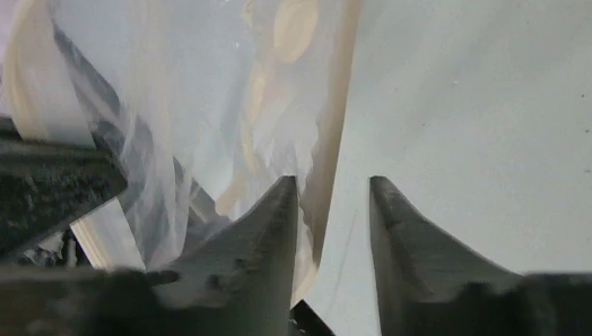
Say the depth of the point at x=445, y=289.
0.067m.
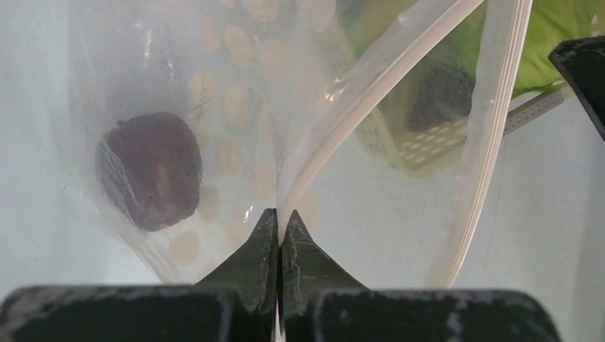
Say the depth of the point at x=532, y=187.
0.409m.
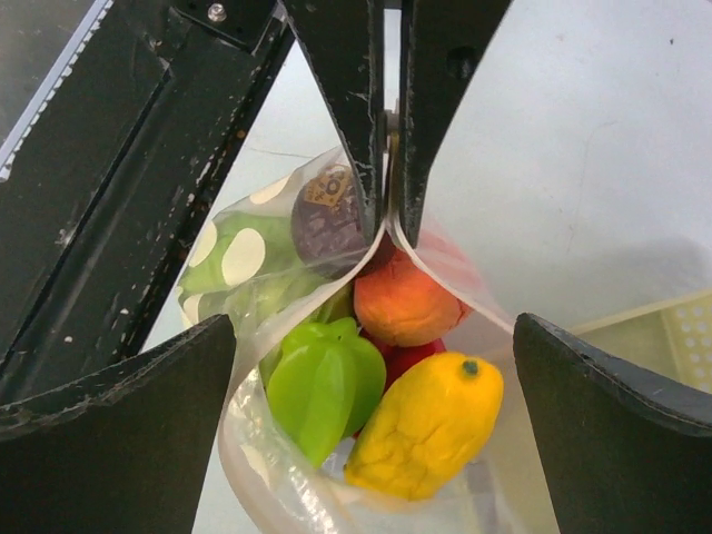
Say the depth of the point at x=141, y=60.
0.376m.
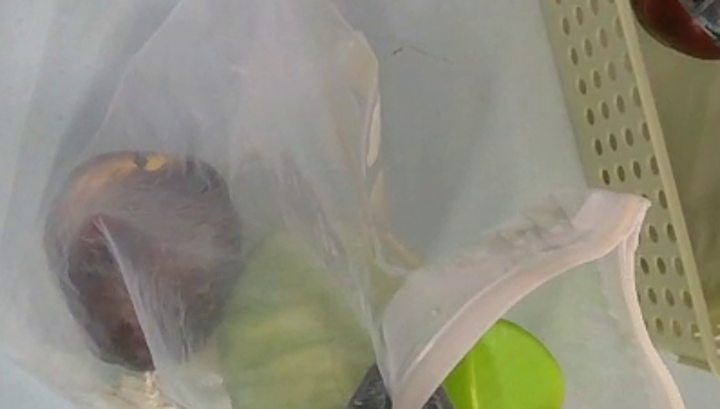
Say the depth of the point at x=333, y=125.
0.351m.
